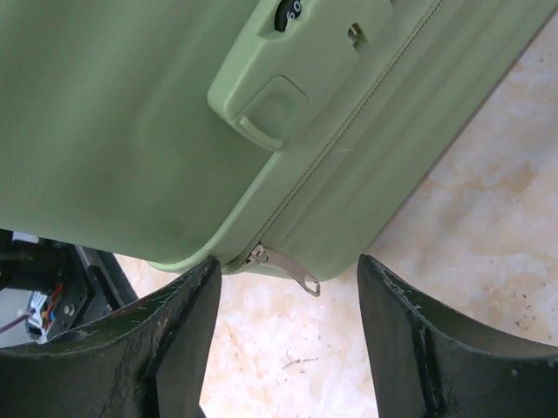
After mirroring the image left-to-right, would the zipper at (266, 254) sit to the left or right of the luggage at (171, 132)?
left
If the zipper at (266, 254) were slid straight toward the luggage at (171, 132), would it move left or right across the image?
left
